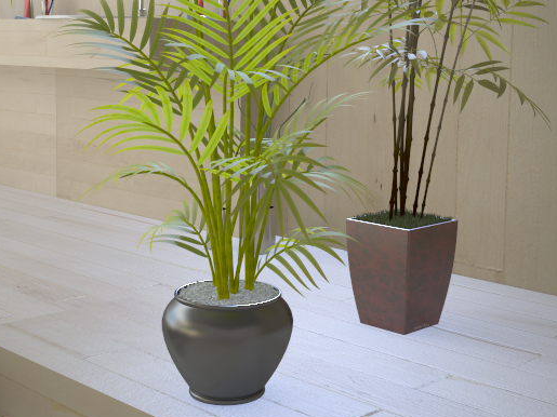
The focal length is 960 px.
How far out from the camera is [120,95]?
3.89 m

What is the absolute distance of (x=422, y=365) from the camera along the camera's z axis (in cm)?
212

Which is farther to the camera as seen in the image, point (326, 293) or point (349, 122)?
point (349, 122)

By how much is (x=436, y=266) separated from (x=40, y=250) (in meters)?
1.47

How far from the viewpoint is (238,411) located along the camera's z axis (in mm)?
1862

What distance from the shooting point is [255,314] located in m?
1.82

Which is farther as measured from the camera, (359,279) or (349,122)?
(349,122)

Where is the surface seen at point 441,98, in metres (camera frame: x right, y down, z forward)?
(0.50, -0.34, 2.92)

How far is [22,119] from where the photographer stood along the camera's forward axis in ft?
14.6

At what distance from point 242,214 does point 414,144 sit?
1282 millimetres

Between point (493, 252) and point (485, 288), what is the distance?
0.13 metres

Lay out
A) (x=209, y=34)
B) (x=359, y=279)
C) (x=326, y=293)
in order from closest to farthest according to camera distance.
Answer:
1. (x=209, y=34)
2. (x=359, y=279)
3. (x=326, y=293)

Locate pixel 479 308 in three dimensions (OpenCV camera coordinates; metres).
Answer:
(0.54, 0.27, 2.58)

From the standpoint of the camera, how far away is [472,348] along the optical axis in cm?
224

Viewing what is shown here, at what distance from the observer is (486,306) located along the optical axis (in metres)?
2.60

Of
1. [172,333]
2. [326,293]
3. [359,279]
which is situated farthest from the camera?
[326,293]

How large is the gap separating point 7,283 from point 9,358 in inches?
24.6

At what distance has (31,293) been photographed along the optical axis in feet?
8.85

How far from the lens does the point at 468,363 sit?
2139 mm

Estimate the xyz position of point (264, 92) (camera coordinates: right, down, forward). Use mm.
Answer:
(-26, -217, 1774)

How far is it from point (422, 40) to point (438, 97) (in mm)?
189

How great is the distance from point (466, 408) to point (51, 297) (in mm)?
1260

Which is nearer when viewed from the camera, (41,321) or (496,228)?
(41,321)
